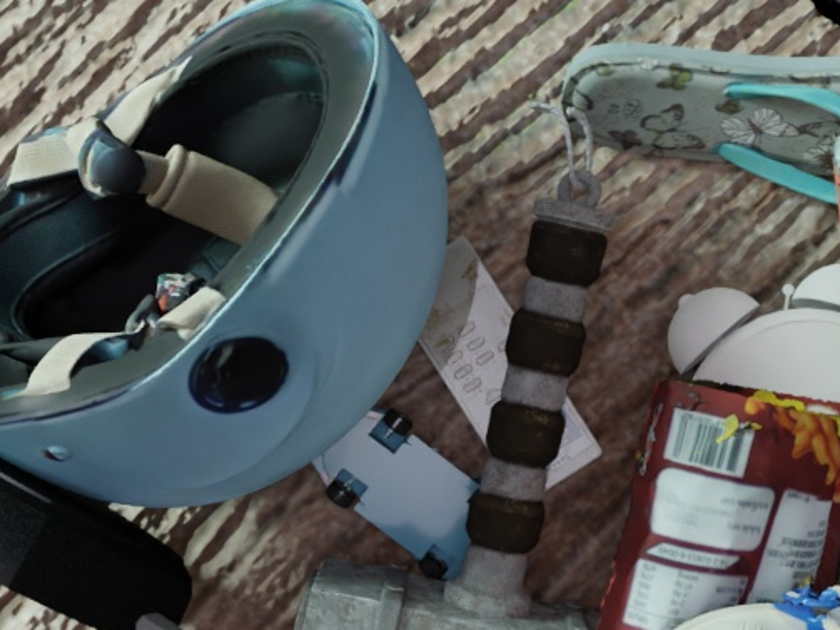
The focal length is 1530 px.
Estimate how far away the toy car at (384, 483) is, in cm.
79.5
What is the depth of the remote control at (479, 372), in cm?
80.1
